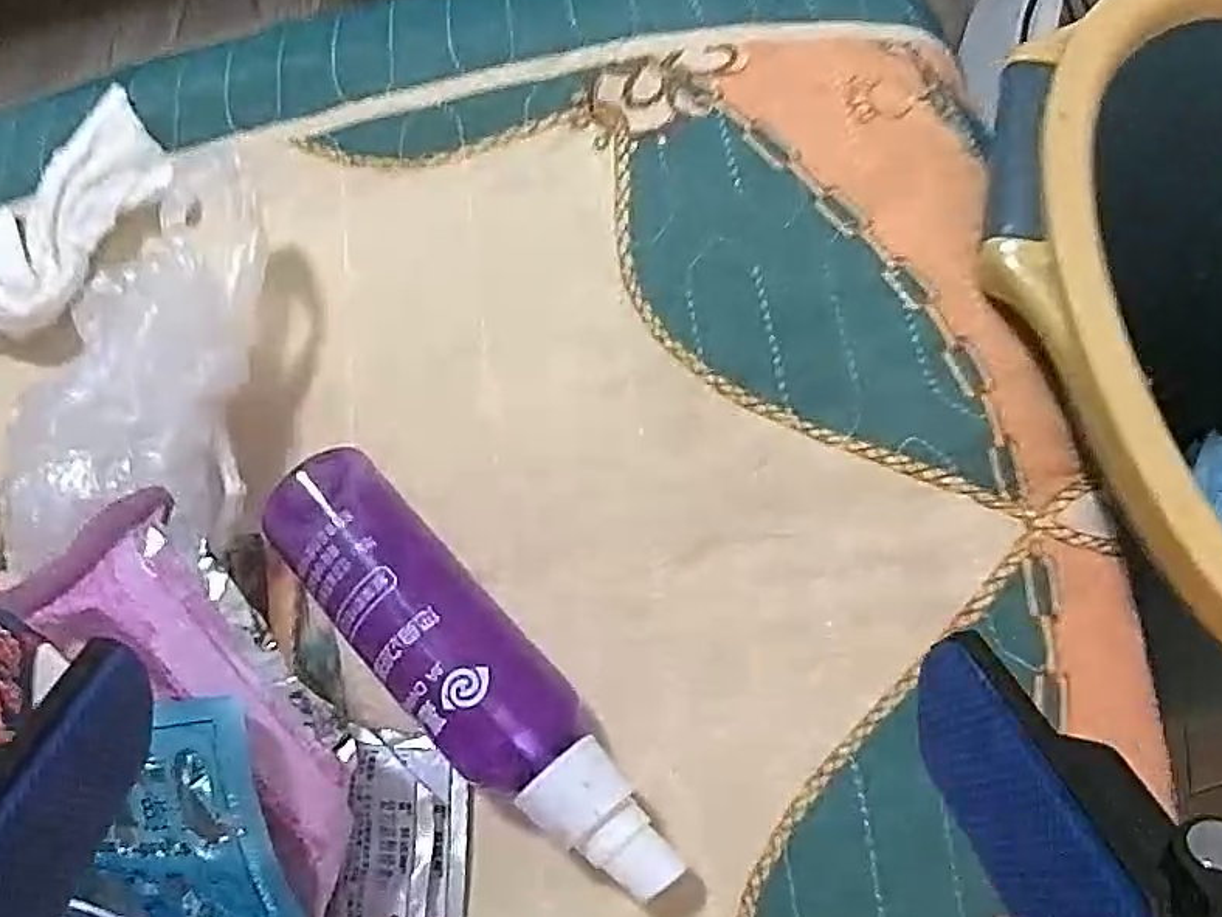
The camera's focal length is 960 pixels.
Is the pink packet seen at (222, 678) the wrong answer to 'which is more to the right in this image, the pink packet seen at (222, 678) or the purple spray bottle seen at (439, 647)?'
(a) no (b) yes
b
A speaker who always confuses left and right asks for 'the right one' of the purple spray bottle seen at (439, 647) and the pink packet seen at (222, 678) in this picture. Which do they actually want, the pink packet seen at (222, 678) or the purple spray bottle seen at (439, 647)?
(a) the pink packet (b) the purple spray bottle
a
